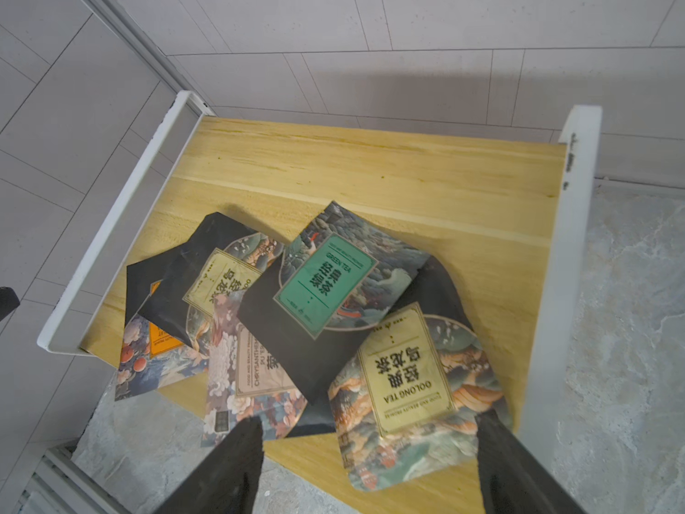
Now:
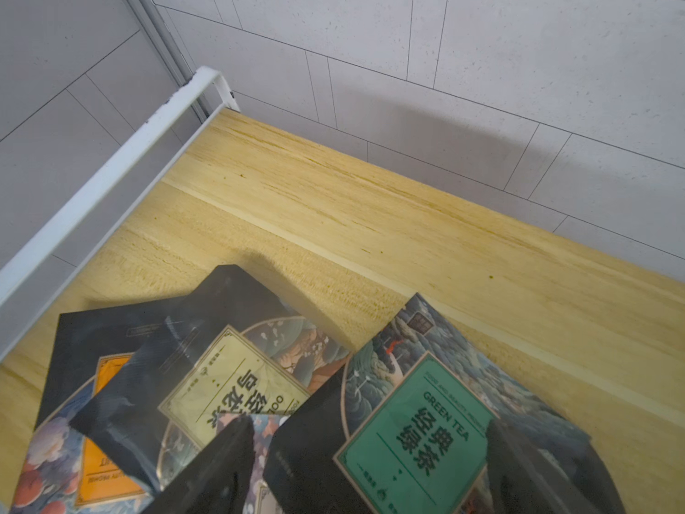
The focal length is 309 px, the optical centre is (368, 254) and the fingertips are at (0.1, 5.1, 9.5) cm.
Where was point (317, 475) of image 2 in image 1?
[266, 310]
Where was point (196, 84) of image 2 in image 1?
[177, 104]
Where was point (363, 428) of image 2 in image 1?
[290, 280]
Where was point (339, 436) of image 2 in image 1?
[276, 287]
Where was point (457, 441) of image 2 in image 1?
[343, 274]
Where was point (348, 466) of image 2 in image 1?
[282, 301]
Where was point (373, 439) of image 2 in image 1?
[295, 284]
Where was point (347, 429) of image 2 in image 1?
[281, 283]
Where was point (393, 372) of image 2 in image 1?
[310, 248]
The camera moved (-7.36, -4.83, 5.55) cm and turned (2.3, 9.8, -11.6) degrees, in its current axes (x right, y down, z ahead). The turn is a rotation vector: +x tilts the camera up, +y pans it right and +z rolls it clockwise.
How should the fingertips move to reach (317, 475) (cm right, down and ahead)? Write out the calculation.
Same point in image 1: (266, 310)
Lens distortion: small
Corrected for the turn = (266, 310) rotated by (-2.3, -9.8, 11.6) degrees = (191, 299)
Shift in y = 299 - 475 = -176 px
Pixels from centre = 299 - 254 = 45 px
Depth = (focal length * move down - pixels from centre * move ahead) / shift = (309 * (-4.83) - 45 * 5.55) / (-176) = (-1492.47 - 249.75) / (-176) = -1742.22 / (-176) = 9.9 cm
Right of the camera ~ -1.6 cm
Down from the camera ~ 6.6 cm
Offset = (right, down, depth) - fingertips = (-1.6, 6.6, 9.9) - (0.1, 5.1, 9.5) = (-1.7, 1.5, 0.4) cm
Is that point where the fingertips would close? maybe
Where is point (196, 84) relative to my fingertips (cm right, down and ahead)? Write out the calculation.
Same point in image 1: (177, 104)
Lens distortion: small
Corrected for the turn = (177, 104) rotated by (-2.3, -9.8, 11.6) degrees = (139, 58)
Shift in x = 139 - 196 = -57 px
Pixels from centre = 139 - 368 = -229 px
Depth = (focal length * move right - pixels from centre * move ahead) / shift = (309 * (-7.36) - (-229) * 5.55) / (-57) = (-2274.24 - (-1270.95)) / (-57) = -1003.29 / (-57) = 17.6 cm
Right of the camera ~ -9.8 cm
Down from the camera ~ -9.1 cm
Offset = (right, down, depth) - fingertips = (-9.8, -9.1, 17.6) - (0.1, 5.1, 9.5) = (-9.9, -14.2, 8.1) cm
Is that point where the fingertips would close? no
